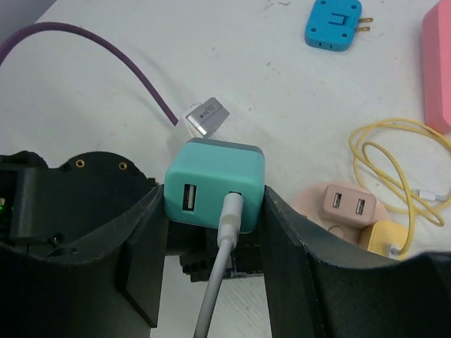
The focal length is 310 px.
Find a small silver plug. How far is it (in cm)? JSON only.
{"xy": [205, 116], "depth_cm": 27.8}
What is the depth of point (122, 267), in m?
0.074
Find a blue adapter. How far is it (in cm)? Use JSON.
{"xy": [334, 22], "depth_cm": 36.3}
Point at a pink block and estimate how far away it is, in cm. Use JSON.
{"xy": [443, 65], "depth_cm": 29.8}
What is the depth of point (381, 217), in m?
0.310
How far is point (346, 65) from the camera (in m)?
0.362
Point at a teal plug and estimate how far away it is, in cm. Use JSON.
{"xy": [218, 171], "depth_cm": 12.1}
